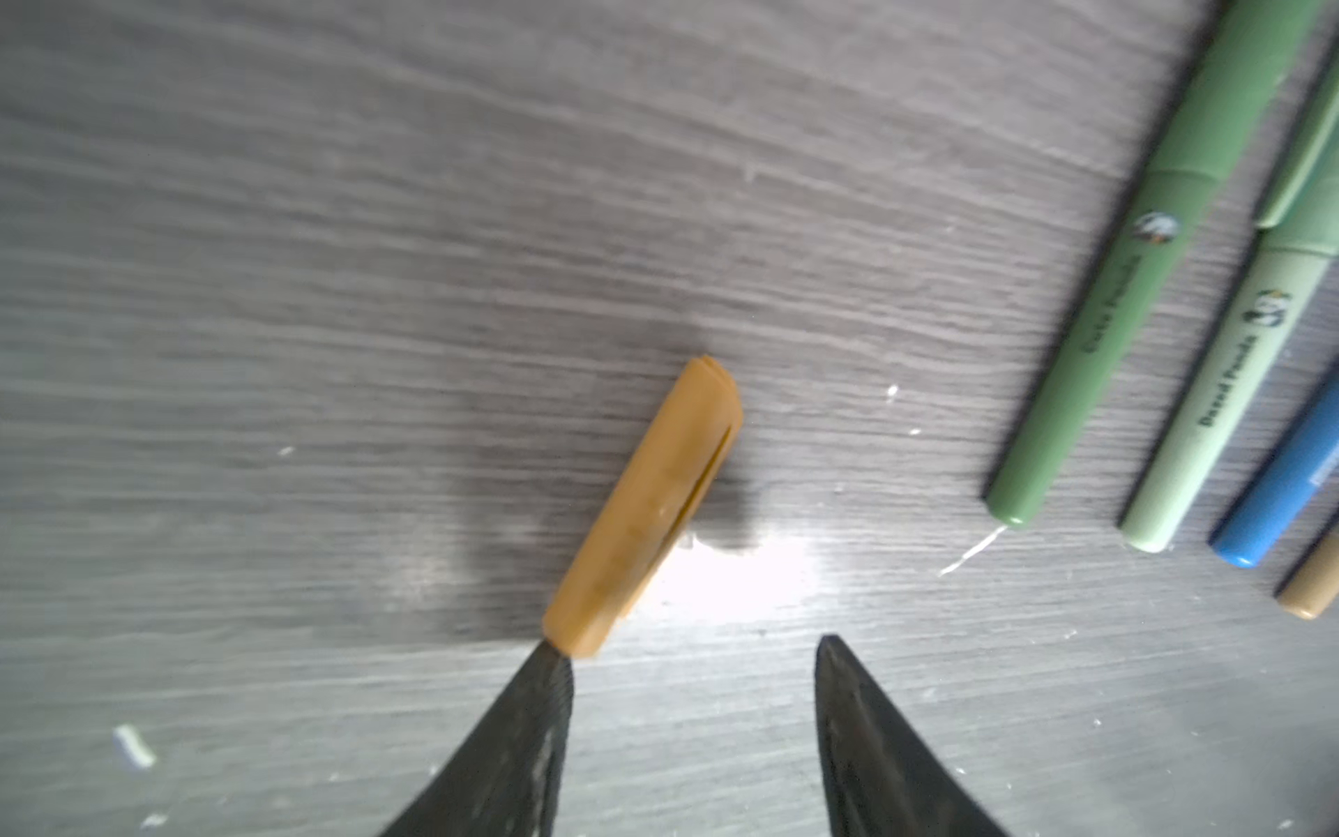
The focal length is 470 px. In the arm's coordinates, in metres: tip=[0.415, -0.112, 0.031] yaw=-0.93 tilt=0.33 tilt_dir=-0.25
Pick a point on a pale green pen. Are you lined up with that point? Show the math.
Pale green pen: at (1238, 373)
Spot straight below the gripper: (665, 617)
Error right in the picture: about 0.150 m
Error up in the picture: about 0.048 m
Picture right, in the arm's axes = (cos(yaw), sin(yaw)) = (cos(-0.93), sin(-0.93)) = (0.598, -0.802)
Picture up, in the arm's axes = (-sin(yaw), cos(yaw)) = (0.802, 0.598)
Move = error right * picture right + error up * picture up = 0.150 * (0.598, -0.802) + 0.048 * (0.802, 0.598) = (0.128, -0.092) m
Goal = tip + move = (0.415, -0.112) + (0.128, -0.092) = (0.543, -0.204) m
Length of the move = sqrt(0.128^2 + (-0.092)^2) = 0.158 m
Lined up (within 0.02 m)? 0.158 >= 0.02, so no
